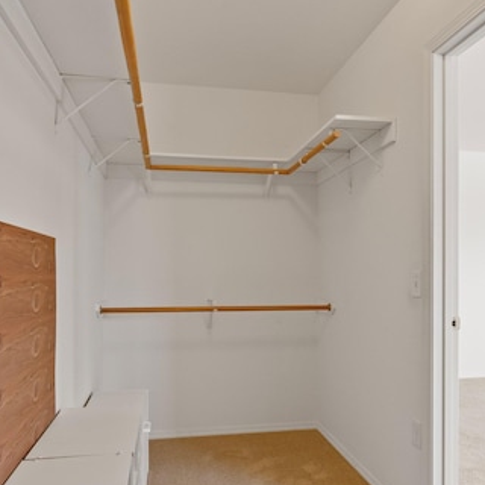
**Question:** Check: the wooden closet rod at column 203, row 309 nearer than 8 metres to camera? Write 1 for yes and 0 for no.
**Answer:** 1

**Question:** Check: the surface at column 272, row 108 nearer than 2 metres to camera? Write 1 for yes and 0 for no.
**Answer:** 0

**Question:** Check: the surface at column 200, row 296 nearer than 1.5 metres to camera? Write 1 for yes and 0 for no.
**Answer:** 0

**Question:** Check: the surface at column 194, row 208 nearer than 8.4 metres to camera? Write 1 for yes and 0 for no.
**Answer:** 1

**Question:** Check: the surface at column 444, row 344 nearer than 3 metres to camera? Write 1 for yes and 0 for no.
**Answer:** 1

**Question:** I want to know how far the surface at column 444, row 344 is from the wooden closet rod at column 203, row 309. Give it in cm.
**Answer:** 156.6 centimetres

